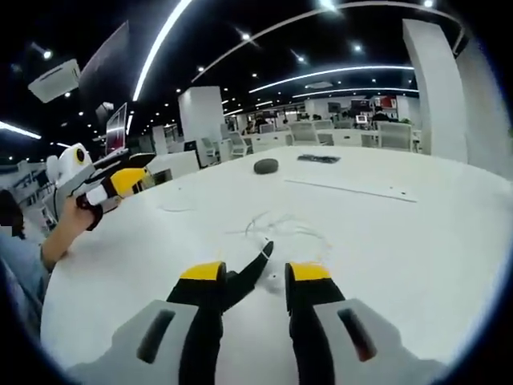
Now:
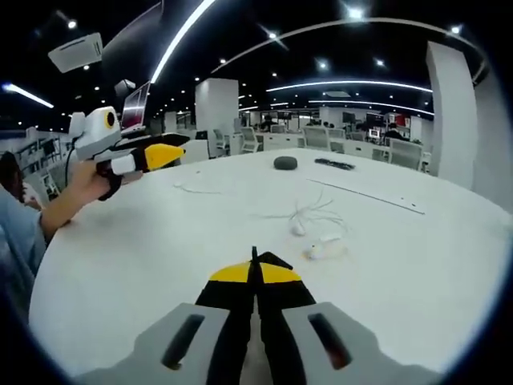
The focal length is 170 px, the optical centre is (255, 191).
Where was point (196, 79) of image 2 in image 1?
[178, 90]
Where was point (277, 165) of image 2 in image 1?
[258, 170]
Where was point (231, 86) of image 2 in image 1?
[212, 92]
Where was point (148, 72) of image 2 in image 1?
[129, 91]
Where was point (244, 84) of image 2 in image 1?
[225, 89]
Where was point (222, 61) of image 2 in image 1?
[200, 69]
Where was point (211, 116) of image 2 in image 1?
[197, 125]
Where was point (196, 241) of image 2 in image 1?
[169, 264]
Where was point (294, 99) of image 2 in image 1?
[278, 97]
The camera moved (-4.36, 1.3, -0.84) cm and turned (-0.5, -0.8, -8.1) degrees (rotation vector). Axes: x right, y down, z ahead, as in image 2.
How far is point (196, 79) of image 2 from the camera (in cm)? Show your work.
In image 1: (178, 90)
Lens distortion: too large to triangulate
Estimated depth ≈ 389.6 cm
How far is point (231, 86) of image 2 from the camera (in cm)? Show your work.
In image 1: (212, 92)
Lens distortion: too large to triangulate
Estimated depth ≈ 419.4 cm
